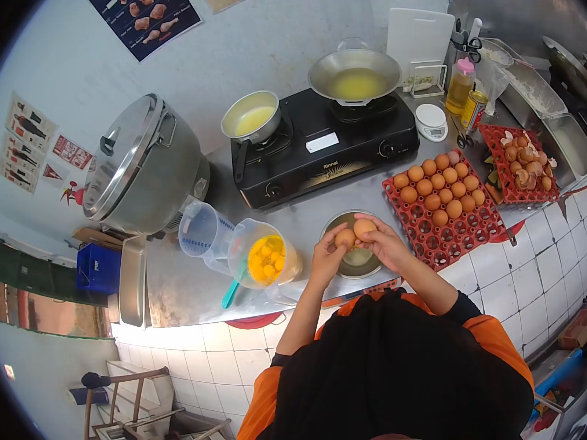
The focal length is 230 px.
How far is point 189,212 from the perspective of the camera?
62.1 centimetres

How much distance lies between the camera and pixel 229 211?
0.945 meters

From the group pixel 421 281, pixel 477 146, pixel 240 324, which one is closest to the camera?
pixel 421 281

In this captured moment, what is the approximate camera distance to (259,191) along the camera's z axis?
674 mm

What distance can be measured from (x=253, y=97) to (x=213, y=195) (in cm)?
42.1

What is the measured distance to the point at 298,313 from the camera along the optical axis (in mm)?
438

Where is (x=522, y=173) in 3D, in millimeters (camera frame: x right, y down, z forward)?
(629, -131, 367)

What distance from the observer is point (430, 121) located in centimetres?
60.2

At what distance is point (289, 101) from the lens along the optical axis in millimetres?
716

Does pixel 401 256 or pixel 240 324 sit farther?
pixel 240 324

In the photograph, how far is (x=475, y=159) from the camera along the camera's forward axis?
1.804 ft

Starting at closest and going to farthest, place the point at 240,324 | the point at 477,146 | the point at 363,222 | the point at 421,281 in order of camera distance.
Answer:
the point at 421,281, the point at 363,222, the point at 477,146, the point at 240,324

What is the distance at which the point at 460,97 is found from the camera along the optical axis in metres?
0.524

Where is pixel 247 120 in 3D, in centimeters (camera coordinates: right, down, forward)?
(-15.5, -32.5, 68.2)

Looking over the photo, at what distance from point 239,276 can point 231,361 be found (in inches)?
52.41

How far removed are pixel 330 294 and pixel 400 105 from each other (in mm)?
625

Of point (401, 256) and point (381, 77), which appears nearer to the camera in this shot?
point (401, 256)

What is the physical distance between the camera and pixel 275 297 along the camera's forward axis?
47.4cm

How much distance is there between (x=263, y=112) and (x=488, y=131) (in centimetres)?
76.2

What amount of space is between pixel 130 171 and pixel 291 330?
0.551m

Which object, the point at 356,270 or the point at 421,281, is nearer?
the point at 421,281

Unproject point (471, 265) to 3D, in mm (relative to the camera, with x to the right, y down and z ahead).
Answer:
(1131, 295, 1085)

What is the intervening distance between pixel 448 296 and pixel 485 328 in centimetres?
10.5
